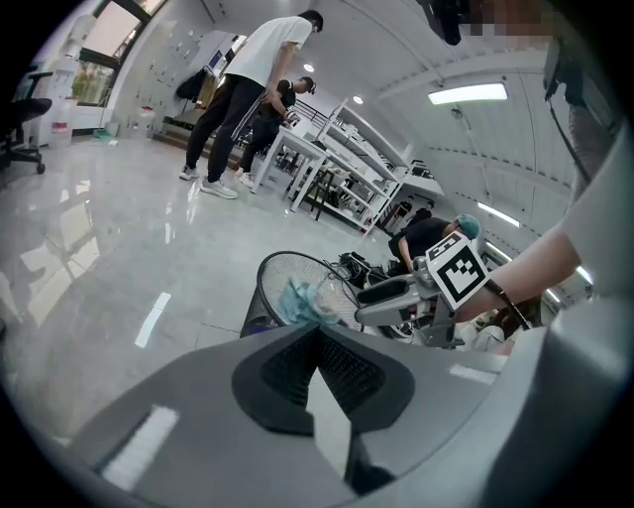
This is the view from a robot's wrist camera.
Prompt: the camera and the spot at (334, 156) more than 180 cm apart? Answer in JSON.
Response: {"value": true}

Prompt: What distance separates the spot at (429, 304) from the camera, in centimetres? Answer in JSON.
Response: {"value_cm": 16.0}

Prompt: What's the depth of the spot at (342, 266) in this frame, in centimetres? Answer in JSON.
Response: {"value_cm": 109.4}

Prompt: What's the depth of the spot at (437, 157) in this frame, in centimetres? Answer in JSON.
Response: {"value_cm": 296.7}

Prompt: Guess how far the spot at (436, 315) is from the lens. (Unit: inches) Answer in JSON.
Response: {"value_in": 5.8}

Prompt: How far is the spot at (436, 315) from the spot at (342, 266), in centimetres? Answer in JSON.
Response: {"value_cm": 94.8}

